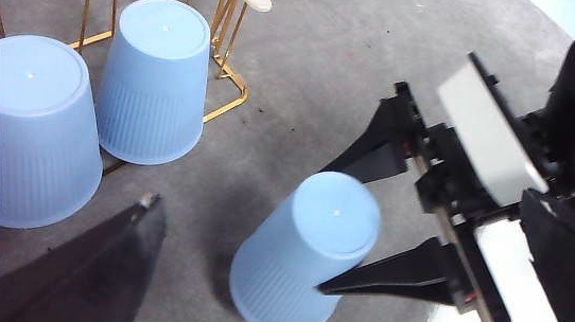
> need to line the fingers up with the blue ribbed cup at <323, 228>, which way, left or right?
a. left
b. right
a
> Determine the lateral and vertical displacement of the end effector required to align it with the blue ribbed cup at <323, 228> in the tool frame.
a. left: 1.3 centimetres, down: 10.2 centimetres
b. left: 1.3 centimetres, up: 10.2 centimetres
a
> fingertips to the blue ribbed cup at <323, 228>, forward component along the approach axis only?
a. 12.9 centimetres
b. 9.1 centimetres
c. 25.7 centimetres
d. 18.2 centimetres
a
